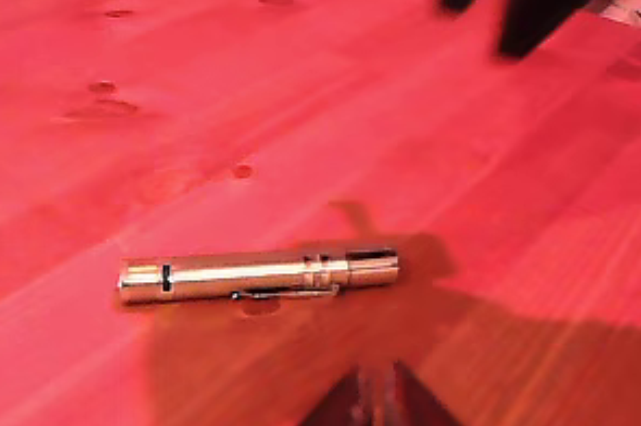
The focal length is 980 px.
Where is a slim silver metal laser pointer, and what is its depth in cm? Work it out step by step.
Position in the image: (257, 279)
Endpoints: (117, 284), (401, 266)
Span in pixels = √((401 − 117)² + (284 − 266)²) = 285 px
Physical span ≈ 11.2 cm
Depth = focal length × physical span / span in pixels = 980 × 11.2 / 285 = 38.5 cm
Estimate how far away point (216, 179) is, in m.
0.47
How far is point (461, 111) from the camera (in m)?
0.56
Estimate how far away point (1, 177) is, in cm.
44.9
